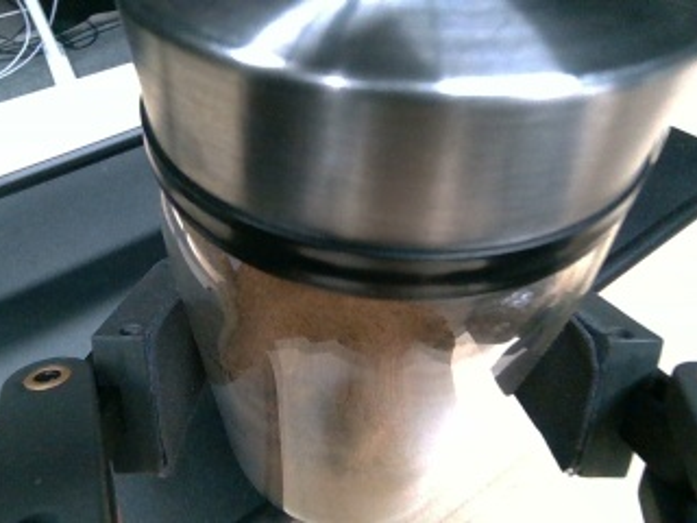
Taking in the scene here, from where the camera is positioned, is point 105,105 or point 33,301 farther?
point 105,105

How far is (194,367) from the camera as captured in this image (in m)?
0.085

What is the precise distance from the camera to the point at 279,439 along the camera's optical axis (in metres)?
0.073

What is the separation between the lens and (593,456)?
0.253 feet

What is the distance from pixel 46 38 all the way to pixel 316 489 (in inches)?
90.75

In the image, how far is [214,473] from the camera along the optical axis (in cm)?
10.8

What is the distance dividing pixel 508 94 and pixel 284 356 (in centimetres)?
3.8

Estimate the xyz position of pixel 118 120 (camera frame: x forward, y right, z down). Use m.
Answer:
(0.263, -0.133, -0.081)

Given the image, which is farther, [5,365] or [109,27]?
[109,27]

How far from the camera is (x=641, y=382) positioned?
7.5 cm

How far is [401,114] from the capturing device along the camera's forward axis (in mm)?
37

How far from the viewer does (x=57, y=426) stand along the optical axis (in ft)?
0.174

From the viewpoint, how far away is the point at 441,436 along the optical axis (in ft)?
0.237

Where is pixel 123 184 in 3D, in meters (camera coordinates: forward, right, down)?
(0.205, -0.102, -0.035)

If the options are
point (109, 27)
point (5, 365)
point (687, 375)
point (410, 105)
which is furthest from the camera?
point (109, 27)

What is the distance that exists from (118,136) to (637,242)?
0.748 feet

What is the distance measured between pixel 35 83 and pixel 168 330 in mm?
2165

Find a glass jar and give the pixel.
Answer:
(360, 369)
